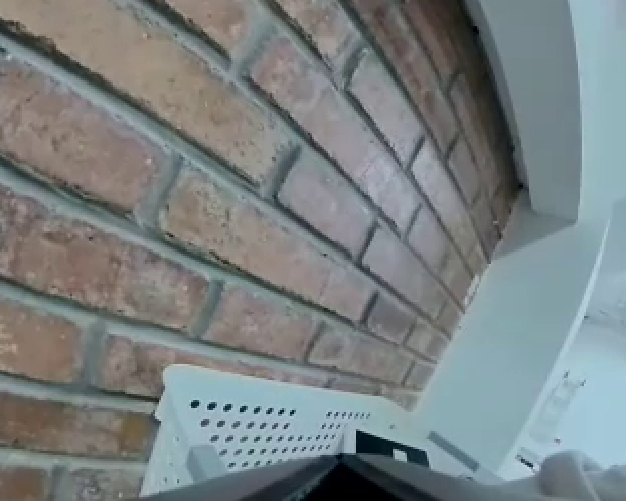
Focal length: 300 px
Can you tell if the spot at pixel <182, 423> is closer to the camera than the spot at pixel <182, 85>? Yes or no?
Answer:
yes
I'm trying to tell which is farther from the camera, the spot at pixel <308, 163> or the spot at pixel <500, 182>. Answer in a sentence.
Answer:
The spot at pixel <500, 182> is farther.
I'd like to know how much farther the spot at pixel <512, 186> is than the spot at pixel <250, 369> from where the camera is. Give it in centimeters. Answer in a sentence.
Answer:
The spot at pixel <512, 186> sits 28.7 cm further back.
Quick one: depth of the spot at pixel <264, 332> in centimeters? Answer in a sentence.
Answer:
The depth is 25.4 cm.
